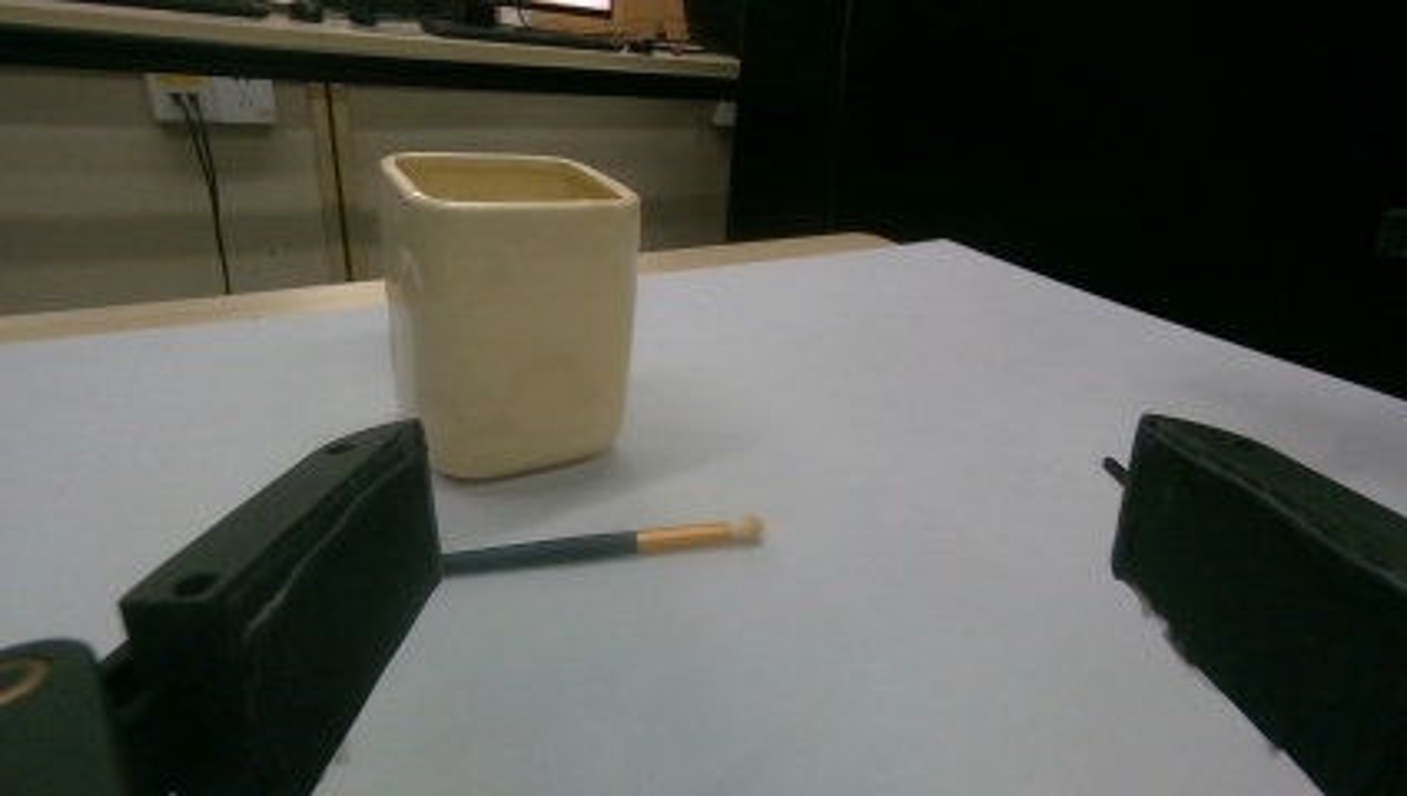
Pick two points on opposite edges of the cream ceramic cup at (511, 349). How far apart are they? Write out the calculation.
Actual span ≈ 13.2 cm
Edges: (511, 157), (511, 472)
Span in pixels = 472 − 157 = 315 px
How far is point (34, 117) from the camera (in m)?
1.069
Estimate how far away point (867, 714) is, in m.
0.207
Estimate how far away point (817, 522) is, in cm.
28.6
